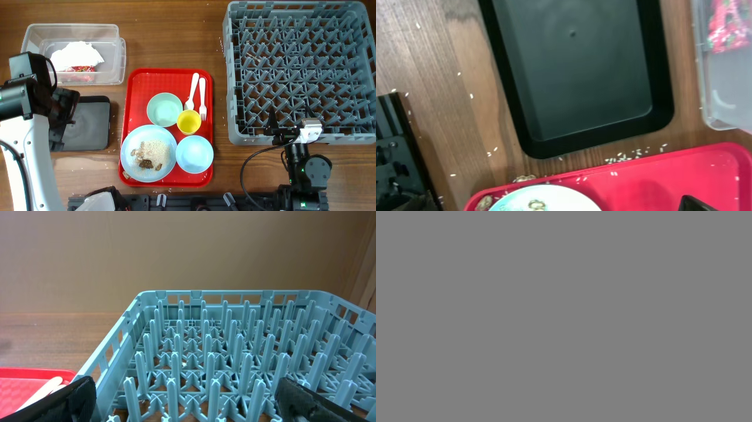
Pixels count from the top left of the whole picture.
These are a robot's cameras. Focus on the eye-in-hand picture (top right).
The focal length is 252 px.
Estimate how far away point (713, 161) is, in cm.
35.7
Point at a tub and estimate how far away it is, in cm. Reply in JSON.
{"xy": [743, 96], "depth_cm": 27.0}
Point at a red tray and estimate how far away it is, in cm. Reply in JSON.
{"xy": [681, 173], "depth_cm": 35.8}
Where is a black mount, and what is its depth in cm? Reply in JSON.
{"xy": [383, 151], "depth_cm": 30.8}
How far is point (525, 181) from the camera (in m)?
0.346
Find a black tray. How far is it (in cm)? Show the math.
Position in the image: (572, 58)
Endpoints: (499, 72), (663, 31)
Size in pixels = sqrt((663 - 499)^2 + (72 - 31)^2) = 169 px
Real size: about 20.7 cm
Distance = focal length * real size / size in pixels = 252 * 20.7 / 169 = 30.9 cm
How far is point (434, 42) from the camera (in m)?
0.304
